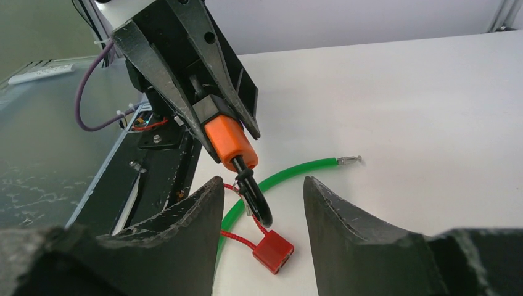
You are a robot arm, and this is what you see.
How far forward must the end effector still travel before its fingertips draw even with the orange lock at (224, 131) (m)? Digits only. 0.027
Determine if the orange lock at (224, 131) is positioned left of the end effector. yep
